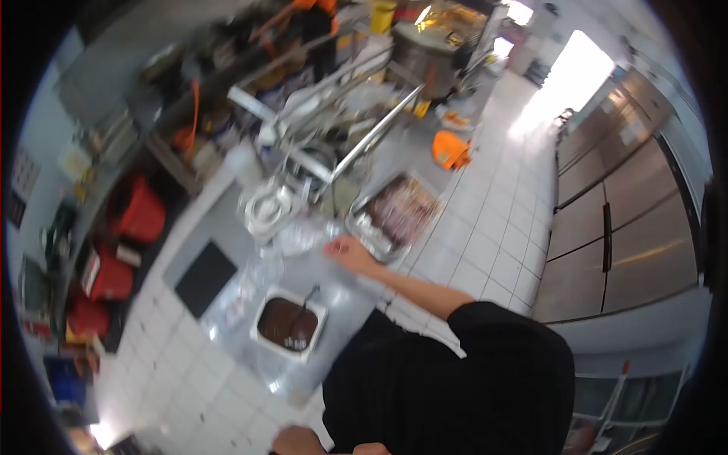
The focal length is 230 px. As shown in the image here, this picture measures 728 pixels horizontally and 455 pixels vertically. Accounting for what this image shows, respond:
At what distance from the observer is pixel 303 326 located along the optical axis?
1.999ft

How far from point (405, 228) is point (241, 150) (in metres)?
0.652

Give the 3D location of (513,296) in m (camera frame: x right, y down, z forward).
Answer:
(1.260, 0.530, 1.598)

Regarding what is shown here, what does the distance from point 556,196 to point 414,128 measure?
7.219ft

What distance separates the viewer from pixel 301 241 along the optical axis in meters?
0.701

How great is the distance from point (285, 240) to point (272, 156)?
333 millimetres

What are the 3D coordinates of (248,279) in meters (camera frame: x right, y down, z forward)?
(-0.367, 0.149, 0.672)

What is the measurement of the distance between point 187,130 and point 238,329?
1.462 metres

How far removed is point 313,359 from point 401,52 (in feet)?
4.279

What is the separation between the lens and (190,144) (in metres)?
1.282

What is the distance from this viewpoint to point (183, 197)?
149.3 cm

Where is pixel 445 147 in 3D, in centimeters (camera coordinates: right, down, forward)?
(34.6, -36.1, 88.7)

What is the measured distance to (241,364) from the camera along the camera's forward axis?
24.65 inches

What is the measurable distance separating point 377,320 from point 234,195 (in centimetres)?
67.6

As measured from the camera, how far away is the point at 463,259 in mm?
1693

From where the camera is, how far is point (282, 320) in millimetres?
595

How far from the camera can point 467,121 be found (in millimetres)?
1032

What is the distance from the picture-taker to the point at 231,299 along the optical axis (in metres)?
0.642
